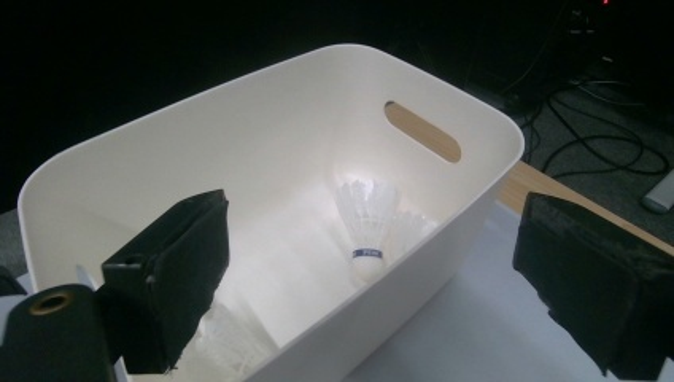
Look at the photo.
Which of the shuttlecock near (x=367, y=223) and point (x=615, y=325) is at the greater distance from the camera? The shuttlecock near (x=367, y=223)
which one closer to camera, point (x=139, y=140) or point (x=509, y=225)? Point (x=139, y=140)
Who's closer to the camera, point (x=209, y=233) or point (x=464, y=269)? Point (x=209, y=233)
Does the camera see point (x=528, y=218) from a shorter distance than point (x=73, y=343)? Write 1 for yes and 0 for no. 0
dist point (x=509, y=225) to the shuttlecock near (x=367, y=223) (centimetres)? 14.1cm
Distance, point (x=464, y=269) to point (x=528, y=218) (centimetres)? 24.1cm
